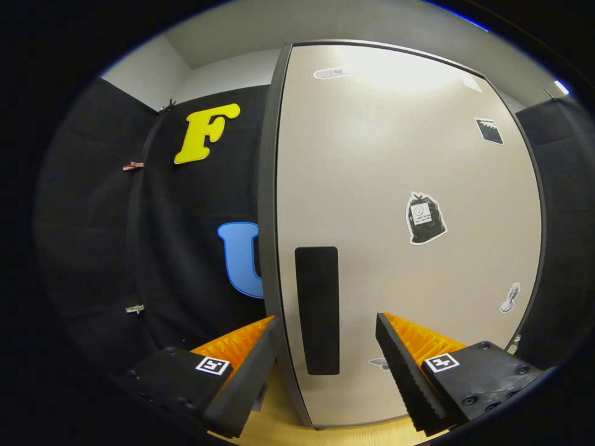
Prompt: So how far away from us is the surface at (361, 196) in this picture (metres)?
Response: 0.162 metres

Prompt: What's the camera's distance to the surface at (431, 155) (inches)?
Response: 6.0 inches

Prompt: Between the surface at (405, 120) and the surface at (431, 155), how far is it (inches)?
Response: 1.9 inches

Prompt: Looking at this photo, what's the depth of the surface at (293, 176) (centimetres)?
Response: 17.2 centimetres

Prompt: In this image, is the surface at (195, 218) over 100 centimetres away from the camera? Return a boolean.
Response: false

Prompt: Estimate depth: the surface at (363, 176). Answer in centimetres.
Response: 16.2 centimetres

